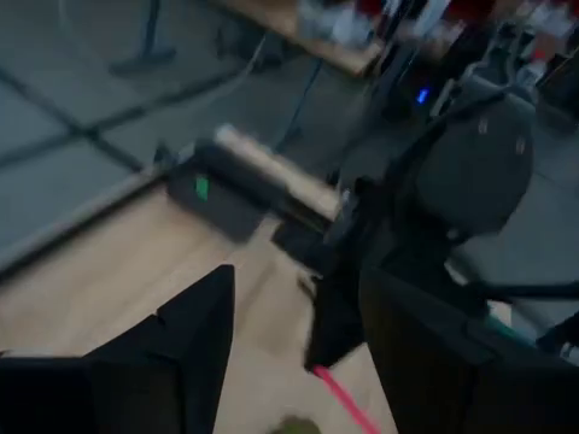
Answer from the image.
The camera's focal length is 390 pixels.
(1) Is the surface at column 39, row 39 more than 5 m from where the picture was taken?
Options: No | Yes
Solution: No
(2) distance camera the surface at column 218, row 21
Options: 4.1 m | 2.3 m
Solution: 4.1 m
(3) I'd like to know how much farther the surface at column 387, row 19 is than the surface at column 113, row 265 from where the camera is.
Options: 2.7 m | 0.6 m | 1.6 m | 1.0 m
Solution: 1.6 m
